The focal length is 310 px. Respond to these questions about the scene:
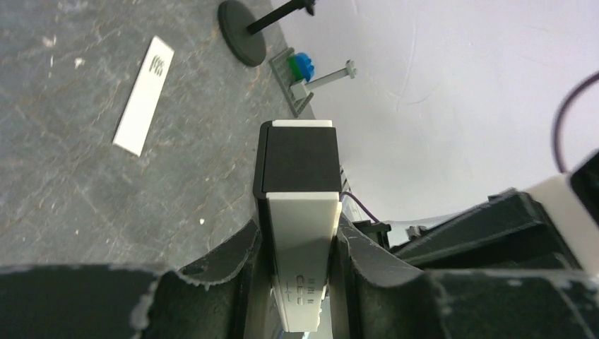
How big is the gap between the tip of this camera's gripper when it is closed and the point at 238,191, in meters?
0.305

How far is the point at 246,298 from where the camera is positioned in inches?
2.55

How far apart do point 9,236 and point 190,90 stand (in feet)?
0.810

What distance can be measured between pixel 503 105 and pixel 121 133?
2.354ft

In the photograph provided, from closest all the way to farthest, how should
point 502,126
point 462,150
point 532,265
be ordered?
point 532,265
point 502,126
point 462,150

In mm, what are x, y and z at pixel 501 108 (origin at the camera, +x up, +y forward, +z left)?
(134, 660, -431)

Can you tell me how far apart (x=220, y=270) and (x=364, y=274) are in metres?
0.032

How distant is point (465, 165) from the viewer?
73.6 cm

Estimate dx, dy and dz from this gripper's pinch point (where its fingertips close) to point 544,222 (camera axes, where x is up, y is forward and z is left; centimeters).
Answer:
(-1.1, 2.4, -14.1)

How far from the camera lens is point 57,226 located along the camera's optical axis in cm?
23.7

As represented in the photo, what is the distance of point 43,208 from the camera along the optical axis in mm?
232

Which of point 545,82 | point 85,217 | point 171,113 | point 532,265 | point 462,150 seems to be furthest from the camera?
point 462,150

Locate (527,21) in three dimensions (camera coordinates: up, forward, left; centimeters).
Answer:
(28.7, 58.3, -43.2)

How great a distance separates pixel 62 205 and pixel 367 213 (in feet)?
2.429

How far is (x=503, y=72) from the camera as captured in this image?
631 mm

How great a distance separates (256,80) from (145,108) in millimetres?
254

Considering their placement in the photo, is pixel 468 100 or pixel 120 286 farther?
pixel 468 100

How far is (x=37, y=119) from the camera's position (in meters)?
0.240

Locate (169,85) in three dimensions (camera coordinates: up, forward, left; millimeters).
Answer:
(103, 369, 165)

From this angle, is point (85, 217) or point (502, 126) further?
point (502, 126)

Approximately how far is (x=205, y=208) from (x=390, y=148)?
533 millimetres

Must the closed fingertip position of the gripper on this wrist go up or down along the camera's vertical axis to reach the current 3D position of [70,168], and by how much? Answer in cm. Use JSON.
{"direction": "up", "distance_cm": 2.1}

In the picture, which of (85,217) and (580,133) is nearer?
(85,217)

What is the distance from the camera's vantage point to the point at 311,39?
72.1cm

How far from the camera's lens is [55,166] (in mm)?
245

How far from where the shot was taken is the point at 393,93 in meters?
0.716

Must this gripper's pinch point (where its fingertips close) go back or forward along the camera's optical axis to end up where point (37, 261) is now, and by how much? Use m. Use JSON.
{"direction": "forward", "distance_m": 0.073}
